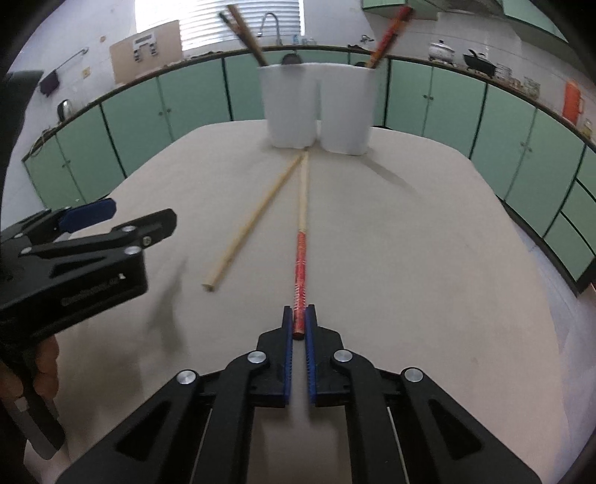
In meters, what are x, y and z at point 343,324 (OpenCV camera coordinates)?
(0.025, 0.039, 0.121)

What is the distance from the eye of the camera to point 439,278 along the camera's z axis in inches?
5.41

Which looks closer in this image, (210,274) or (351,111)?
(210,274)

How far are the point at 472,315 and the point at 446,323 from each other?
0.081ft

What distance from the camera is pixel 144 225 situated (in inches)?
4.17

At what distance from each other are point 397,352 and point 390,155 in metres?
0.260

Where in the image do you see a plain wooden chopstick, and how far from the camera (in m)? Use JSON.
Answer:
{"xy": [251, 222], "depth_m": 0.184}

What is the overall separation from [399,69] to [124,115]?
6.787 feet

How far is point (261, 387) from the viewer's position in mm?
63

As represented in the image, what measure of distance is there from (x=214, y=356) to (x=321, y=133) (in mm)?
281

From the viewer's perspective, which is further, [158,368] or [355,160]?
[355,160]

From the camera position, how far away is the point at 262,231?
0.177 m

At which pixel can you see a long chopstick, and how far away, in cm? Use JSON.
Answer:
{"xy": [301, 261], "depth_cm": 14.9}

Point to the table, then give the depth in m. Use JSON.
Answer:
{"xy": [410, 279], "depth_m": 0.139}

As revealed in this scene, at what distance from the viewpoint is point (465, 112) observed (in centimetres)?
96.8

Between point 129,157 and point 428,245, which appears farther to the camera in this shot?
point 129,157

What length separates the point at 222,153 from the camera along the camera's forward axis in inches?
11.67

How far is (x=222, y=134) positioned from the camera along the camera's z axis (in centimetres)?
36.5

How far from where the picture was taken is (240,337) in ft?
0.387

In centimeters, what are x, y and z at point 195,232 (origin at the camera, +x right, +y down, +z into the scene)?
(-8.7, -1.8, 18.0)
